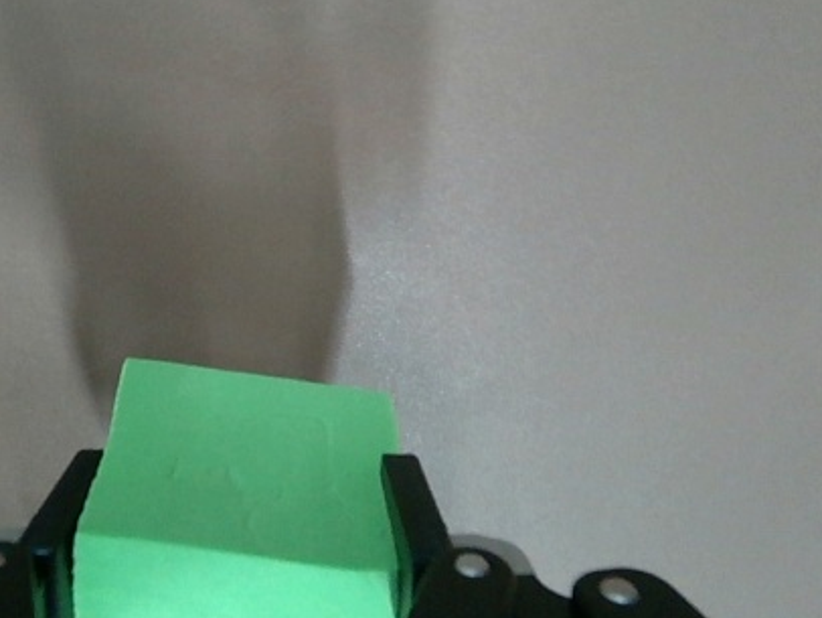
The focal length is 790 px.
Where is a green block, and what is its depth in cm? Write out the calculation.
Pixel: (233, 544)
Endpoints: (79, 527), (393, 561)
Size in the image = √((393 − 79)² + (561 − 527)²) = 316 px
Real size ≈ 5.2 cm
Distance from the camera = focal length × real size ÷ size in the image = 790 × 5.2 ÷ 316 = 13.0 cm
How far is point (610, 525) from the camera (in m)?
0.240
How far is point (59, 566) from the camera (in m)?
0.126
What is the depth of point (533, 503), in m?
0.236
